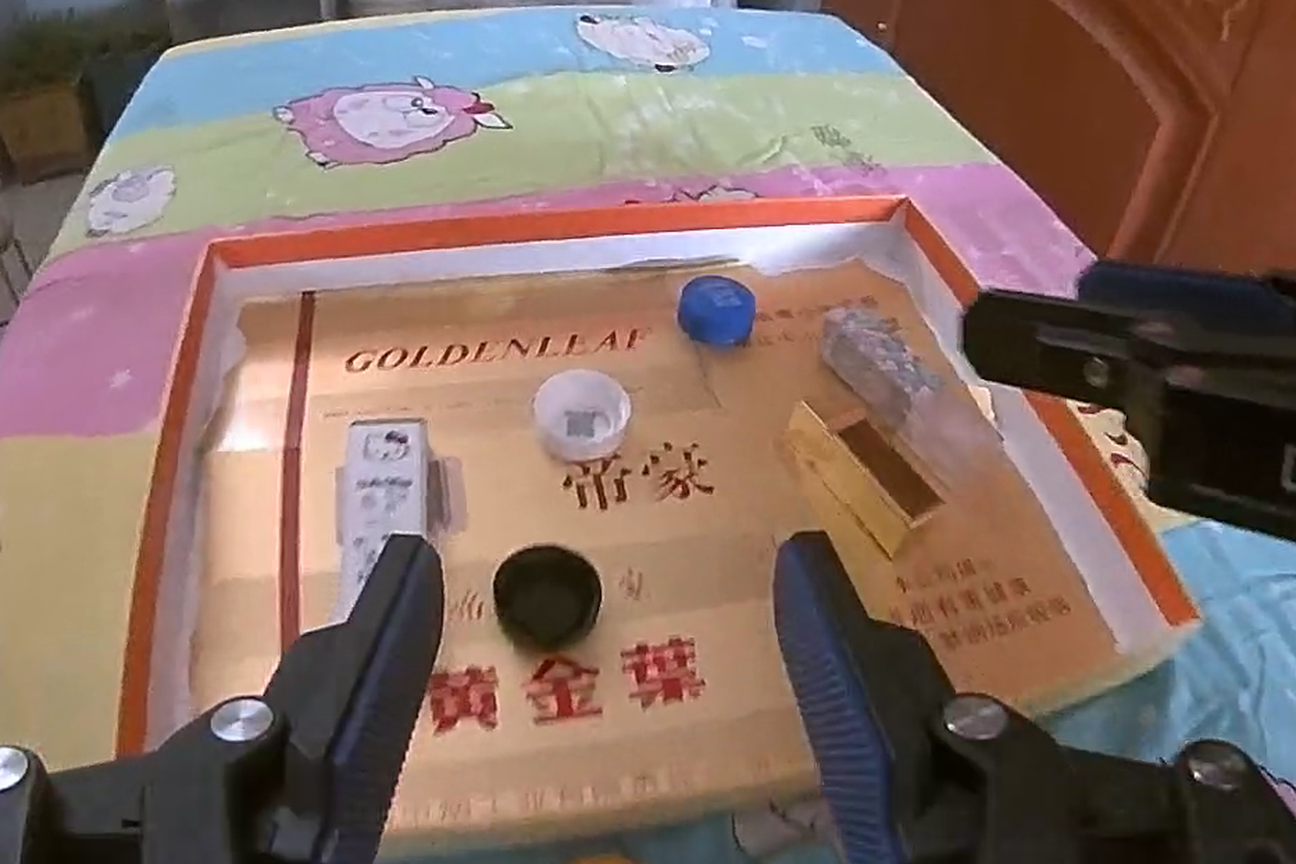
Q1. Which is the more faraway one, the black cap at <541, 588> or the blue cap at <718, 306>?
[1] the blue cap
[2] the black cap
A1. [1]

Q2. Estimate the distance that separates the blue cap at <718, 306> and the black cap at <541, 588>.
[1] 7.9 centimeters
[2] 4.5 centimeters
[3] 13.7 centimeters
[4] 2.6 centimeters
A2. [3]

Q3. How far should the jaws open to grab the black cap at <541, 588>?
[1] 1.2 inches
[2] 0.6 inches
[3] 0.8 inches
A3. [1]

